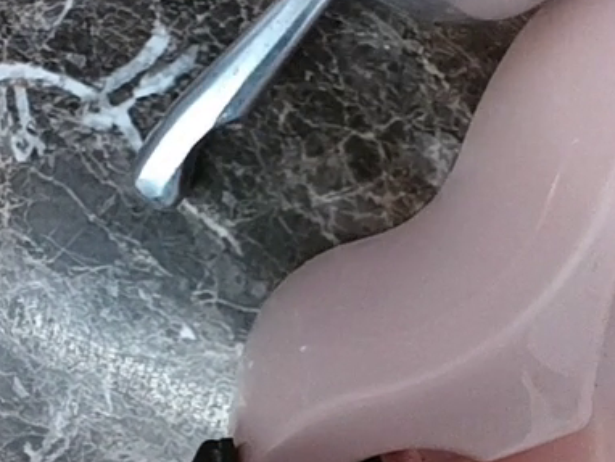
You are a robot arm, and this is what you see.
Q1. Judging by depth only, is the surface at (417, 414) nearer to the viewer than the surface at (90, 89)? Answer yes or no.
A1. yes

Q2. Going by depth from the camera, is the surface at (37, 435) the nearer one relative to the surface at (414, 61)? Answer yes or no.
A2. no

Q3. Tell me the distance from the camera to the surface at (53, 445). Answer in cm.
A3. I'd say 14.9 centimeters.

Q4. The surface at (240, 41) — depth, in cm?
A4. It's about 12.0 centimeters away.

